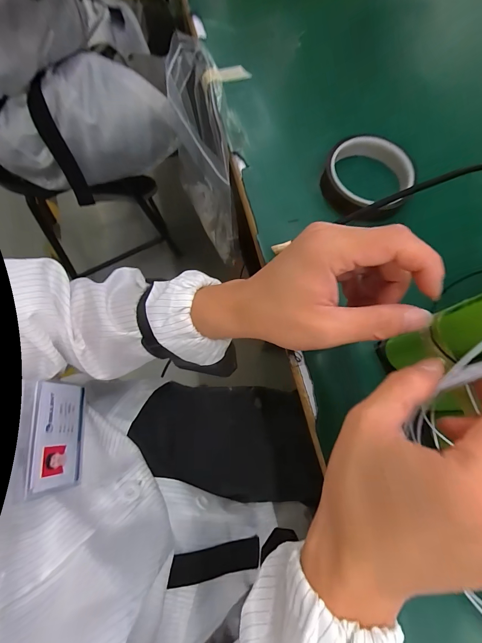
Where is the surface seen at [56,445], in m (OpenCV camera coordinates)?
(-0.173, 0.116, 0.289)

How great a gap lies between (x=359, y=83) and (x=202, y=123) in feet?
1.152

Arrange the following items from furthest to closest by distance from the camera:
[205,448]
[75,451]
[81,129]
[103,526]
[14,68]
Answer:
1. [81,129]
2. [14,68]
3. [205,448]
4. [75,451]
5. [103,526]

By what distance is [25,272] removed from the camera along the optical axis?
0.279m

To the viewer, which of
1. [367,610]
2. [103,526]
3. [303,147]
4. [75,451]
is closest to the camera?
[367,610]

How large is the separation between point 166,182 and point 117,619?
3.709 feet

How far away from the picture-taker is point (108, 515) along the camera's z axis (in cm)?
28.2

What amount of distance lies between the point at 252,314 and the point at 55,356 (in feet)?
0.639

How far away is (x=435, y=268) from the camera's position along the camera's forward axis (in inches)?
6.71

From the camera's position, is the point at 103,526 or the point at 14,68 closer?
the point at 103,526

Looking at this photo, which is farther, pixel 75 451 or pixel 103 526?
pixel 75 451

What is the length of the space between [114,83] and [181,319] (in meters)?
0.482

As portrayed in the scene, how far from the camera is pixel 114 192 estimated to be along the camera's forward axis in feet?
3.075

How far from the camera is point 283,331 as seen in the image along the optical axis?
19.7cm

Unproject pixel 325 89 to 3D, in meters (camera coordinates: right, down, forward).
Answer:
(0.163, -0.447, 0.595)

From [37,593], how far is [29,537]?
0.130ft

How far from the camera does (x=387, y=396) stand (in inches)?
6.53

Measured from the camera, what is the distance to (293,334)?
0.195m

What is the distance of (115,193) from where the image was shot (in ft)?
3.080

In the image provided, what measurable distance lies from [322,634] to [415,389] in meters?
0.128

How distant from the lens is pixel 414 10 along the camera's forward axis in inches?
18.96

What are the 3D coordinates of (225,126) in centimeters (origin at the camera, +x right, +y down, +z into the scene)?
(-1.8, -22.0, 34.7)

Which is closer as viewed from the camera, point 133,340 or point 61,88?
point 133,340
